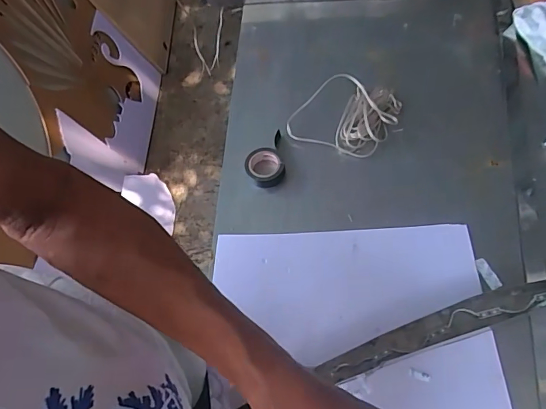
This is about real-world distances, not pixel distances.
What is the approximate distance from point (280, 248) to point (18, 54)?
3.351 ft

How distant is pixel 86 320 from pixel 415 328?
1.122ft

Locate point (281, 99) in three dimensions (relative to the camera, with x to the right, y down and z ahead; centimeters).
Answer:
(1.3, -15.6, 63.0)

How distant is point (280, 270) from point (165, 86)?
1432 mm

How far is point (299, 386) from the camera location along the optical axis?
278mm

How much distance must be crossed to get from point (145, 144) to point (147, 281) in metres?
1.41

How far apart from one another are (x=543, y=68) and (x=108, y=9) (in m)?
1.65

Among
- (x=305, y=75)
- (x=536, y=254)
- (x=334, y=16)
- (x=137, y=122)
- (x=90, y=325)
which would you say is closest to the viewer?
(x=90, y=325)

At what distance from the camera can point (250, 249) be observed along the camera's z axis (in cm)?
54.8

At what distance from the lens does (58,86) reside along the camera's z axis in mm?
1262

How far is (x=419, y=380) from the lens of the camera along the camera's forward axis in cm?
46.0

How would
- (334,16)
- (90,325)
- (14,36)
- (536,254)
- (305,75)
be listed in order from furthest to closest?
(14,36), (334,16), (305,75), (536,254), (90,325)

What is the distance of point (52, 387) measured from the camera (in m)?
0.26

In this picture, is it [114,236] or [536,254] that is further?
[536,254]

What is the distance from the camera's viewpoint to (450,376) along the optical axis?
1.505ft

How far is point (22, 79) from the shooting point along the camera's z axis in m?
1.15

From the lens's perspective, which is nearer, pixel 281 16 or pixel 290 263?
pixel 290 263

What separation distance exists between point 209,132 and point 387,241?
117.9 cm

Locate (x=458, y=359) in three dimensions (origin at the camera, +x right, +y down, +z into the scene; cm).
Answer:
(20.2, 16.8, 46.3)

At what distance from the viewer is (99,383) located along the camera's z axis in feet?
0.92

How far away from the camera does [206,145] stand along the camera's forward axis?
5.216ft

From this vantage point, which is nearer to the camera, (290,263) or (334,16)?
(290,263)

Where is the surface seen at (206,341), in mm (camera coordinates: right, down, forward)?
(-46, 94, 298)
